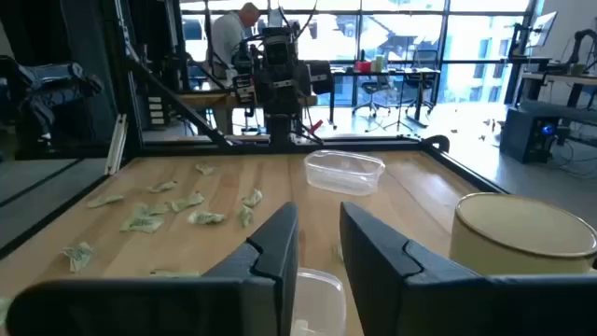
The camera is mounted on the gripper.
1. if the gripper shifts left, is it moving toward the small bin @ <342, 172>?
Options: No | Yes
No
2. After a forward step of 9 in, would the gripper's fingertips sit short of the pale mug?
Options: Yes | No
No
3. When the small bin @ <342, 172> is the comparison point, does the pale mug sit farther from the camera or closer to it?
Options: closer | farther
closer
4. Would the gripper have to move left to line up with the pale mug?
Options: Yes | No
No
